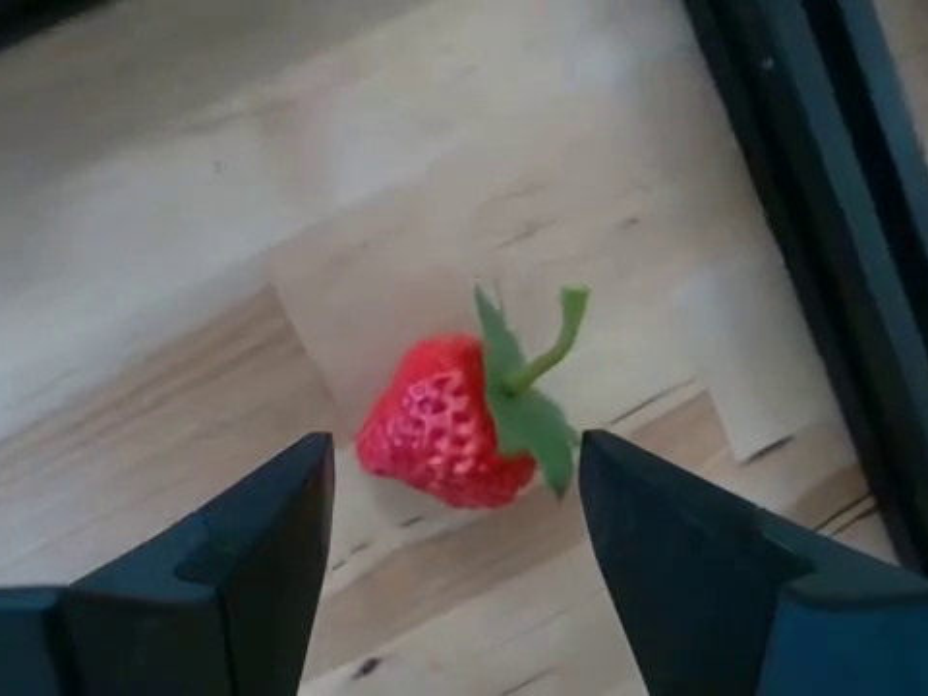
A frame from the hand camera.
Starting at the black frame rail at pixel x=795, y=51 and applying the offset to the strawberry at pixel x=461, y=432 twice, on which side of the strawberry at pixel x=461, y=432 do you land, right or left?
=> left
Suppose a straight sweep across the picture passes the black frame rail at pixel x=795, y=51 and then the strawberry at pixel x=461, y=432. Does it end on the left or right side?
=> left
